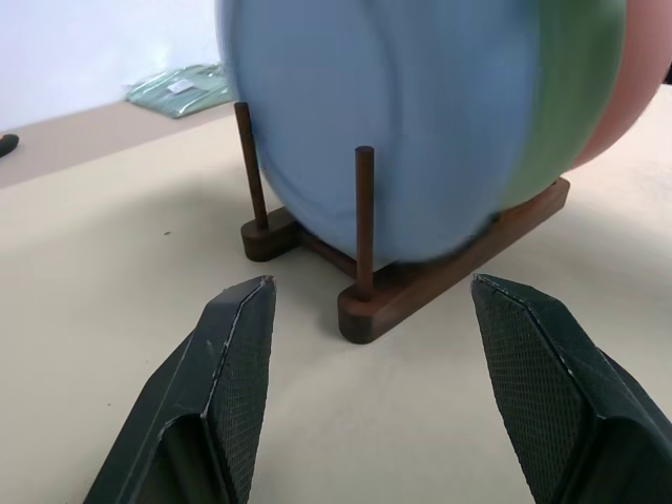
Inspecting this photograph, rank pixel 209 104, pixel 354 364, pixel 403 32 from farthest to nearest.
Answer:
1. pixel 209 104
2. pixel 354 364
3. pixel 403 32

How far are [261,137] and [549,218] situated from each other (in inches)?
8.21

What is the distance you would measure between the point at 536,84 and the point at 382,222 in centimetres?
8.2

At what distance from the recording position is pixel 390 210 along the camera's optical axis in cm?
18.3

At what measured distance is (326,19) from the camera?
0.548 ft

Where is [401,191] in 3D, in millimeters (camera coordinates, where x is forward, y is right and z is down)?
(173, 26, -26)

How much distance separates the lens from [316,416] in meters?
0.174

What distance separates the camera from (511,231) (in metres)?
0.266

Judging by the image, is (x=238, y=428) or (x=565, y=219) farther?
(x=565, y=219)

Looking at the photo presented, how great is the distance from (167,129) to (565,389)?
521 millimetres

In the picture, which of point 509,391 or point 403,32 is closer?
point 509,391

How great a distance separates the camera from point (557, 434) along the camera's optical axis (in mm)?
66

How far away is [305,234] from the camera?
10.66 inches

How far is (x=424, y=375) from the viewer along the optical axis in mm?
191

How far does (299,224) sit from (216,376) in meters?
0.214

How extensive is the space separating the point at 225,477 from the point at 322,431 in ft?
0.366

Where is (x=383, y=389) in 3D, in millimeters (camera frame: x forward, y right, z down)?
(185, 20, 60)

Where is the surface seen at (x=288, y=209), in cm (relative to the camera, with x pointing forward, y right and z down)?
(28.3, -3.3, -3.1)

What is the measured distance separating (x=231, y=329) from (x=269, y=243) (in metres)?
0.194

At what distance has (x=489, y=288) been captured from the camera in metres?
0.094

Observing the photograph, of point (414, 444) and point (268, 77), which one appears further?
point (268, 77)

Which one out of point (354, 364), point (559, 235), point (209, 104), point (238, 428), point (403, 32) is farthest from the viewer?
point (209, 104)

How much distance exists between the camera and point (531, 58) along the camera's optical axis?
0.128 metres
